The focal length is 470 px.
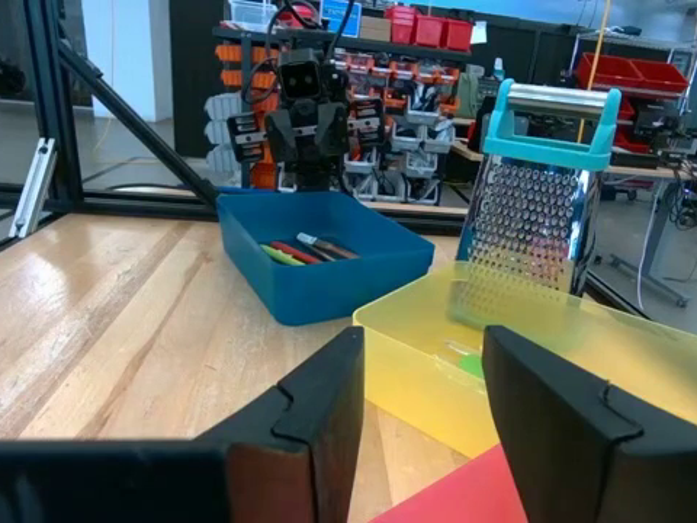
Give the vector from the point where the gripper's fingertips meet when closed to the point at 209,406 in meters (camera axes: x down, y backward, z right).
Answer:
(0.090, -0.251, -0.121)

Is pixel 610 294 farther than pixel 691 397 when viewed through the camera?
Yes

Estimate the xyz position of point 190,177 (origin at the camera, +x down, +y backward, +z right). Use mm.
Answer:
(-125, -721, -235)

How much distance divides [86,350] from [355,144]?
365mm

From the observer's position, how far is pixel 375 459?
12.53 inches

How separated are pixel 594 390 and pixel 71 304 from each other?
516mm

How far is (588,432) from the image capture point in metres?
0.061

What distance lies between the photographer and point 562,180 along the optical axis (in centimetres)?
42.8

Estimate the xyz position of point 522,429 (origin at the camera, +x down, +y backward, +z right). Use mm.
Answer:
(30, -82, 31)

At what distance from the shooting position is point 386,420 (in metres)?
0.355

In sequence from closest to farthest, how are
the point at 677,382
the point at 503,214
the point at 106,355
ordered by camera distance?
the point at 677,382 → the point at 106,355 → the point at 503,214

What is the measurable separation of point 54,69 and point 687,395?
2.655ft

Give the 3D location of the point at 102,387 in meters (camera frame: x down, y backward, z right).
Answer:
(0.097, -0.370, -0.189)

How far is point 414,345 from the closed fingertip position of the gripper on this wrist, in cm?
34.8

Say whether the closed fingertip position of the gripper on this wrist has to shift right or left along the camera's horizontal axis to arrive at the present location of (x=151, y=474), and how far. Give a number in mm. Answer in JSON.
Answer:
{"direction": "left", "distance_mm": 32}

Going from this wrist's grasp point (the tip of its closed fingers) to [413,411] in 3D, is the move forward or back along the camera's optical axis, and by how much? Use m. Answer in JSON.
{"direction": "forward", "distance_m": 0.237}

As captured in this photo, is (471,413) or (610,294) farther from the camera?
(610,294)

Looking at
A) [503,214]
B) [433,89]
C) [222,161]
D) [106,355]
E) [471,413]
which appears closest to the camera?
[471,413]

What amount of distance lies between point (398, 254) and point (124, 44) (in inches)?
162.22

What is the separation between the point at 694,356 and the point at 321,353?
39.1 centimetres

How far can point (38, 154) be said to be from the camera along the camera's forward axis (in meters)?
0.680

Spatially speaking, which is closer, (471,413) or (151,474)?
(151,474)

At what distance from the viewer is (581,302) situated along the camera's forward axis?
1.369 feet

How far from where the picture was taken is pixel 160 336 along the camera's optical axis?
0.440 meters

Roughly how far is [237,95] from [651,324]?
2.462m

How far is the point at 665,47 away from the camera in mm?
3944

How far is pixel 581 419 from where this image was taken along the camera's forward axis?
0.205 feet
